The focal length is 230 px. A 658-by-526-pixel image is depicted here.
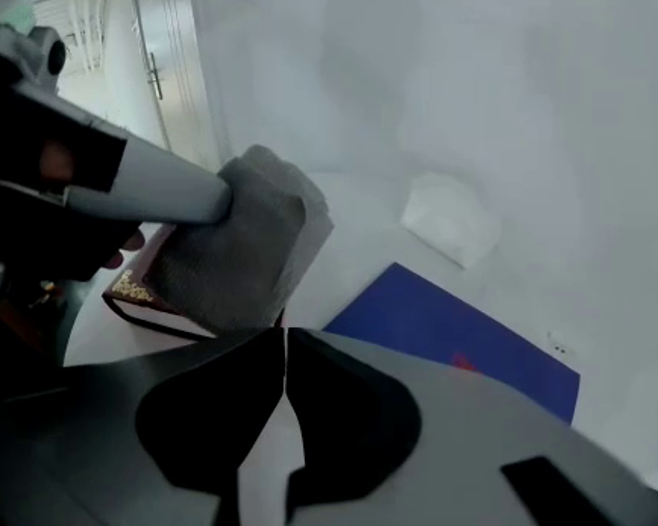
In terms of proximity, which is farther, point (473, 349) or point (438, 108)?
point (438, 108)

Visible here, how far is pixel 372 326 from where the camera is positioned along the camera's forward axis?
0.660 ft

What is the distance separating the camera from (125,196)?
5.4 cm

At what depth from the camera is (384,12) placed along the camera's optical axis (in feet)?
0.790

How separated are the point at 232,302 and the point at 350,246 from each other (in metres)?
0.178

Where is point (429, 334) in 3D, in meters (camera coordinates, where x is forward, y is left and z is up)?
(0.197, -0.087, -0.063)

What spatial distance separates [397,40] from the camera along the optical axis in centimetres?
26.5

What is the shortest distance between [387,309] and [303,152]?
0.488 m

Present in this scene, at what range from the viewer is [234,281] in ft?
0.353

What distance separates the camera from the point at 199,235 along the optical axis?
0.335 feet

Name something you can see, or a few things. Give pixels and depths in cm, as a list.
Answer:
- table (375, 234): 28.1 cm
- grey cloth (246, 235): 11.0 cm

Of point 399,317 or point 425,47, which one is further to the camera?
point 425,47

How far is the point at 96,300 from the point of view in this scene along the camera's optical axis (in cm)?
17.6

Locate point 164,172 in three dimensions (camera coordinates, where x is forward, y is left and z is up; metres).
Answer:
(0.064, 0.058, 0.031)

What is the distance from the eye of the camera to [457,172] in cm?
35.2

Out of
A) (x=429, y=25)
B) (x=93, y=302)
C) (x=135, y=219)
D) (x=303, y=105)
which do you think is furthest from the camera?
(x=303, y=105)

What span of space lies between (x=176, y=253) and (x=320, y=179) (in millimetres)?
315

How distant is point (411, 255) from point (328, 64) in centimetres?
41.1
